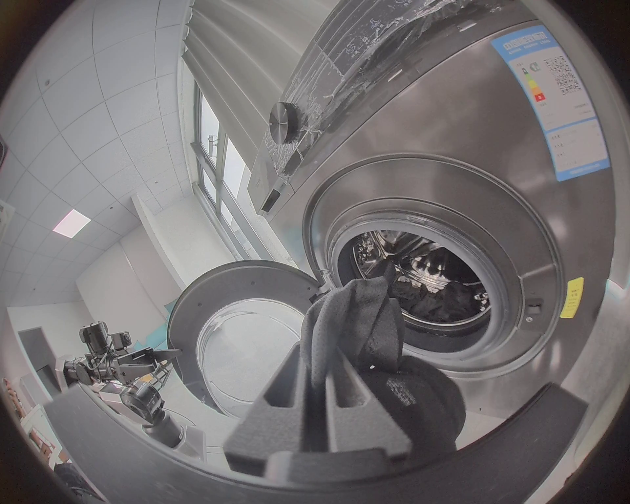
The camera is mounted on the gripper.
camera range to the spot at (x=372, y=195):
0.19 m
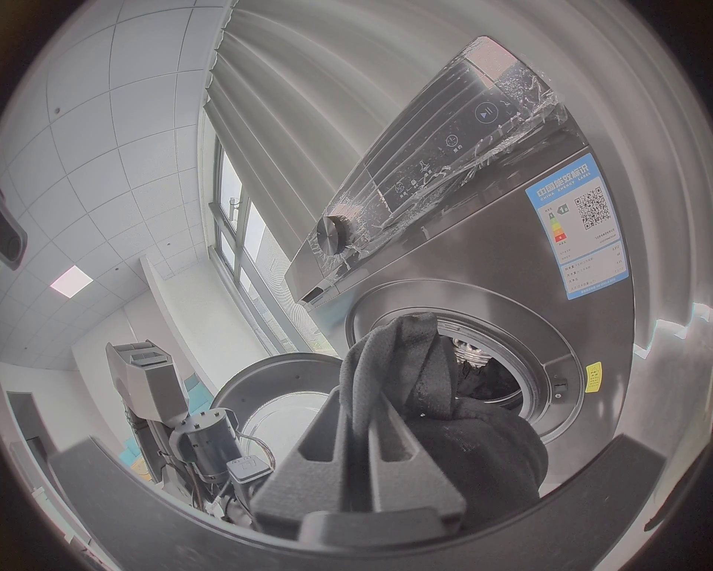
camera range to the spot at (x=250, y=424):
0.32 m
